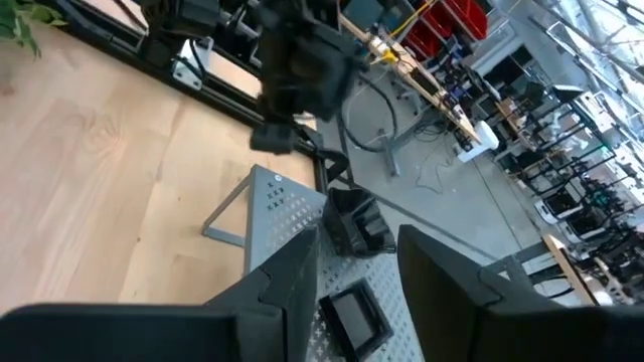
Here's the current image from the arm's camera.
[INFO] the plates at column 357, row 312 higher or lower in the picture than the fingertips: lower
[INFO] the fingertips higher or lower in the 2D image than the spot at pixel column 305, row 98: lower
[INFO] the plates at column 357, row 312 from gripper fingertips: 9.5 in
